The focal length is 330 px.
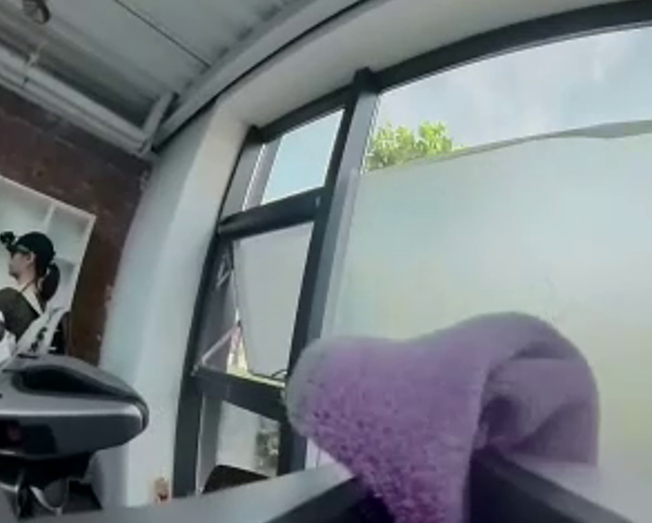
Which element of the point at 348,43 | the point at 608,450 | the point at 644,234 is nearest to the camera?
the point at 608,450

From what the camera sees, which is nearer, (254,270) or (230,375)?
(230,375)

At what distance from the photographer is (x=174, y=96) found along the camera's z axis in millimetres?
2621

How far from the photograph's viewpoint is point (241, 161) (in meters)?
2.20

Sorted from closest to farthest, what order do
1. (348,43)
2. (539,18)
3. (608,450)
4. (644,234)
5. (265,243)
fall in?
(608,450) < (644,234) < (539,18) < (348,43) < (265,243)

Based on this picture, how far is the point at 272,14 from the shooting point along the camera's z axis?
1.76m

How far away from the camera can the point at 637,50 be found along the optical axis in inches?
30.08

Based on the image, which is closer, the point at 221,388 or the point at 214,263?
the point at 221,388

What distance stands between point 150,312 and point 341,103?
147.5cm

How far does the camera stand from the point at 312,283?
51.49 inches

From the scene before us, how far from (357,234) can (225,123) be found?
1362 mm

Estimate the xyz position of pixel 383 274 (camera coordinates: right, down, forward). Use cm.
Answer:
(20.4, 4.7, 120.4)

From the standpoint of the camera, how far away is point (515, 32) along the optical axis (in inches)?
43.35

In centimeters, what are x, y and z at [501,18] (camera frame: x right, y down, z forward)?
(63.6, -103.2, 109.8)

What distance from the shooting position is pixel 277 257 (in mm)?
1808

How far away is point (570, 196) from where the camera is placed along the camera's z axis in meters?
0.80

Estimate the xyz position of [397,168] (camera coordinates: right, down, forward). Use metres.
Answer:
(0.272, -0.382, 1.326)

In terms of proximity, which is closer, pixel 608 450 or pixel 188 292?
pixel 608 450

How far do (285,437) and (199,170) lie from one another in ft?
5.09

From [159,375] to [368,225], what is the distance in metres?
1.38

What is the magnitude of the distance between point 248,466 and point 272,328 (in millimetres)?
896

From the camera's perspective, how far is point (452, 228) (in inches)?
41.58

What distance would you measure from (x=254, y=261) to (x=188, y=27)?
1.51 m
